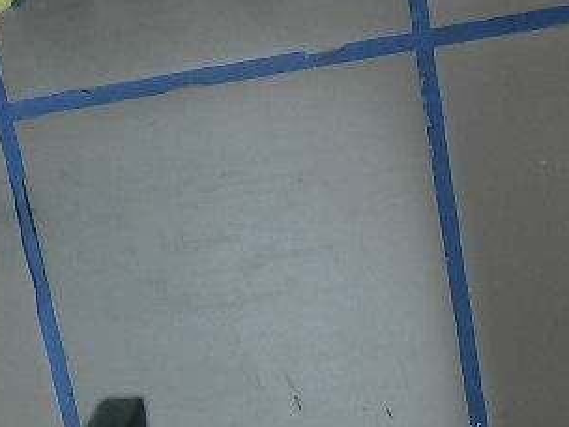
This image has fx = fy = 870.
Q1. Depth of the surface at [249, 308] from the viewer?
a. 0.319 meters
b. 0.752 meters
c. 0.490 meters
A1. c. 0.490 meters

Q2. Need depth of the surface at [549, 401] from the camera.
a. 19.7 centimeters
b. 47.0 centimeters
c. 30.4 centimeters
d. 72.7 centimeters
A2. b. 47.0 centimeters

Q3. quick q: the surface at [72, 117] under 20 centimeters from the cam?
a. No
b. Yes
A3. a. No

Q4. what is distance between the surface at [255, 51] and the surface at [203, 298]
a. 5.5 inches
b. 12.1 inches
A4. a. 5.5 inches

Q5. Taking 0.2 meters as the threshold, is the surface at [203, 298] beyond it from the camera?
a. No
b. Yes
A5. b. Yes

